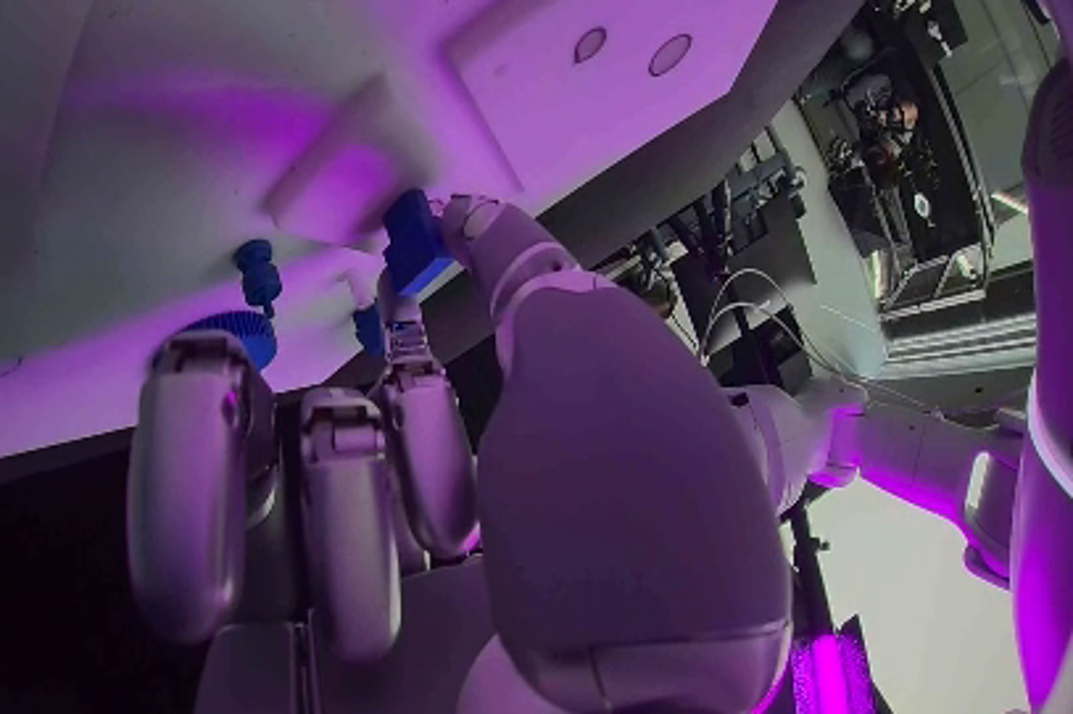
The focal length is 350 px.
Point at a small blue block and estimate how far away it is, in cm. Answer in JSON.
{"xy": [417, 251], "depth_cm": 11.7}
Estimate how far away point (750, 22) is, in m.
0.12
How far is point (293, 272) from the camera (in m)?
0.14
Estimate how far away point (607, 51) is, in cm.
10.1
